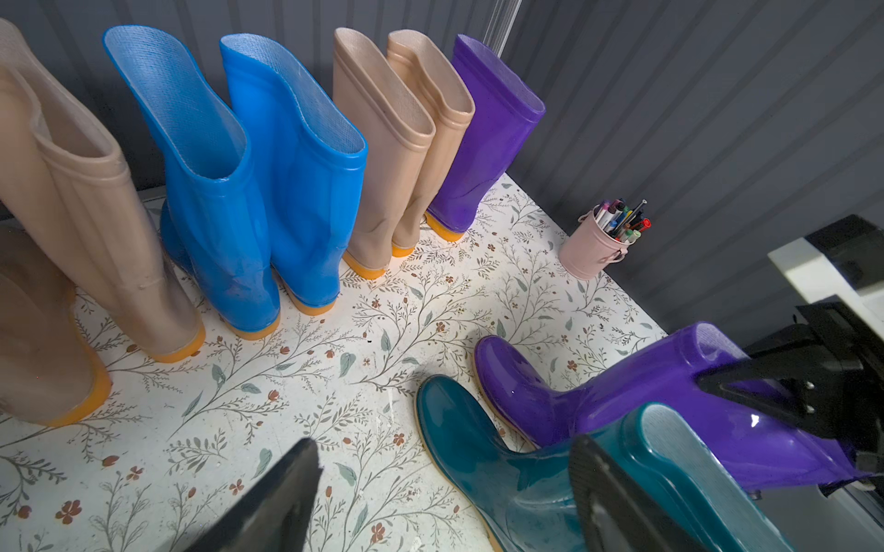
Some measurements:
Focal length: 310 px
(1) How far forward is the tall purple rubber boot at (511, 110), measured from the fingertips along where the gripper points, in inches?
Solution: ~14.7 inches
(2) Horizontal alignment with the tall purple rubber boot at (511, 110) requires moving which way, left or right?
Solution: right
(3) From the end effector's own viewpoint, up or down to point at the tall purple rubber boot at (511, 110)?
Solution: up
